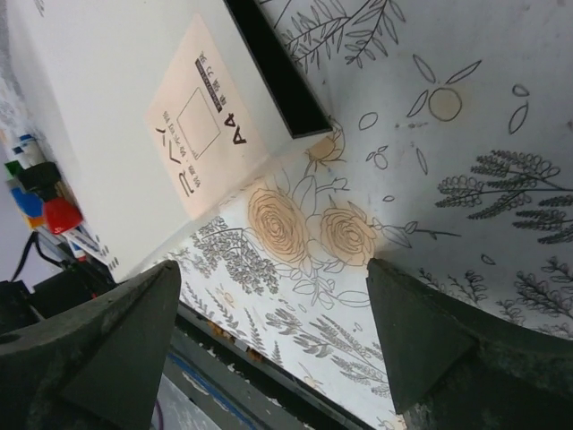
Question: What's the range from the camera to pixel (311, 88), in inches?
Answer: 5.4 inches

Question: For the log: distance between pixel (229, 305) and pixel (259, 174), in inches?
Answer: 5.1 inches

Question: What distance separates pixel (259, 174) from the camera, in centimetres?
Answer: 15.7 centimetres

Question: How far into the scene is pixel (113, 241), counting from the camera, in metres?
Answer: 0.325 metres

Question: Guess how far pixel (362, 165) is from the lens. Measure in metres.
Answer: 0.136 metres

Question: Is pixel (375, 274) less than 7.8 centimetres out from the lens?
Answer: no

